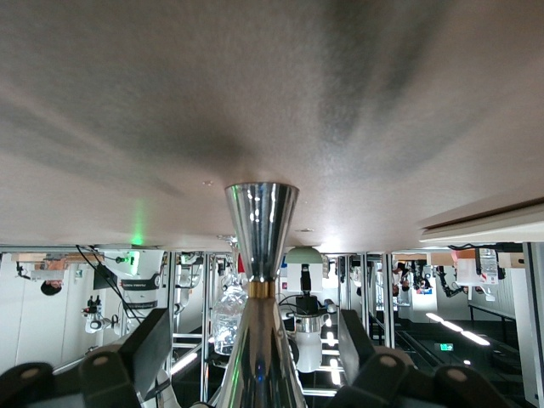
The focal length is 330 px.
Q: For this image, determine the depth of the steel jigger at (x=261, y=256). Use cm. A rough figure will do.
A: 17 cm
Q: sideways and vertical correction to aim the gripper at the steel jigger at (x=261, y=256), in cm? A rough figure will do.
A: 0 cm to the right, 4 cm up
